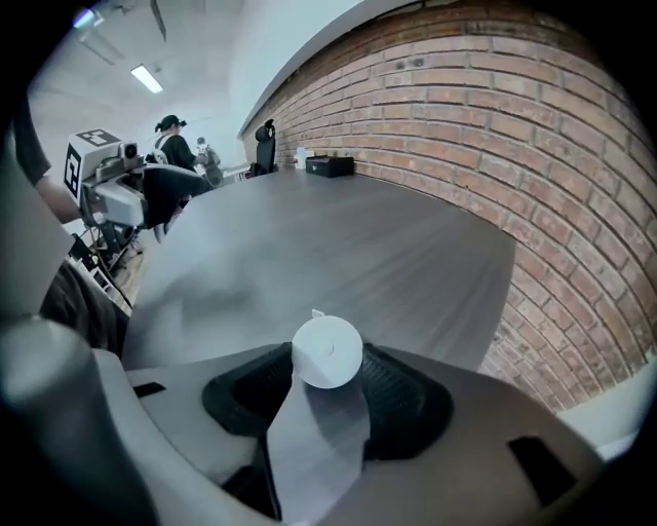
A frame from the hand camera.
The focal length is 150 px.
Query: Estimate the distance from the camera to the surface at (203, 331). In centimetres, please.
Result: approx. 15 cm
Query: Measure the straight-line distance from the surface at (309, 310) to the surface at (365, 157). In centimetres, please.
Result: approx. 71 cm
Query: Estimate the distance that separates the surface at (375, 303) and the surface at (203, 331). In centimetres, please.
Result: approx. 21 cm
